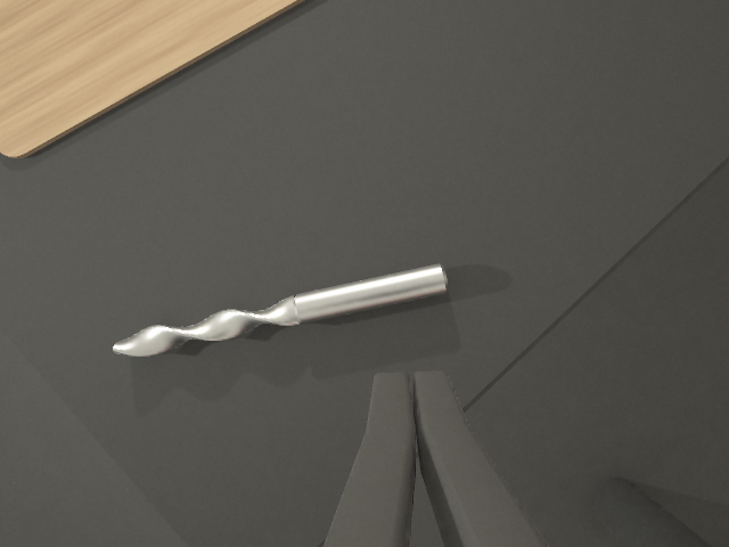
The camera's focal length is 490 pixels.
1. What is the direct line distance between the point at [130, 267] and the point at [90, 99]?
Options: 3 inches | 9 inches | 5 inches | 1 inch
3 inches
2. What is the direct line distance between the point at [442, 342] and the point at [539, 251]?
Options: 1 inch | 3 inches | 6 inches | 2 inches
2 inches
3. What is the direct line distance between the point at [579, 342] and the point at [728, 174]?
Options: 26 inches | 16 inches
16 inches
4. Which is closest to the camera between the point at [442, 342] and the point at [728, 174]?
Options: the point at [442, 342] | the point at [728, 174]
the point at [442, 342]
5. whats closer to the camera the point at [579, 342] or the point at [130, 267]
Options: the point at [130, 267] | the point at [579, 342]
the point at [130, 267]
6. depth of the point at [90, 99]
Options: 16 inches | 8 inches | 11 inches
8 inches
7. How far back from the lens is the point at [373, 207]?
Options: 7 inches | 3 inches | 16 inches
7 inches
